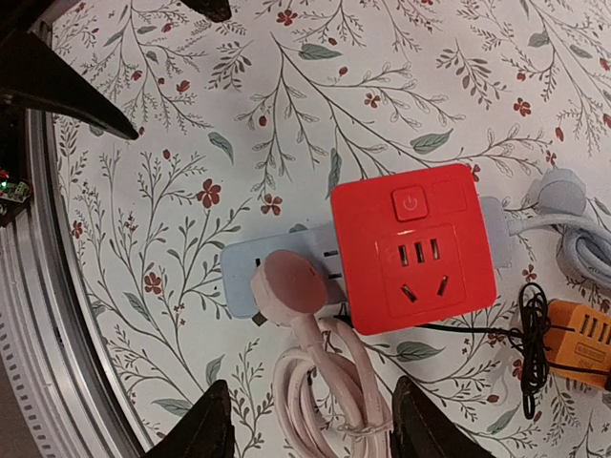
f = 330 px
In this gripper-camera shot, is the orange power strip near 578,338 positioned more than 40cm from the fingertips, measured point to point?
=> no
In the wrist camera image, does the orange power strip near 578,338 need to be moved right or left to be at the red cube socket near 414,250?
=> left
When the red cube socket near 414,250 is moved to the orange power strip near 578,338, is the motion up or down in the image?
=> down
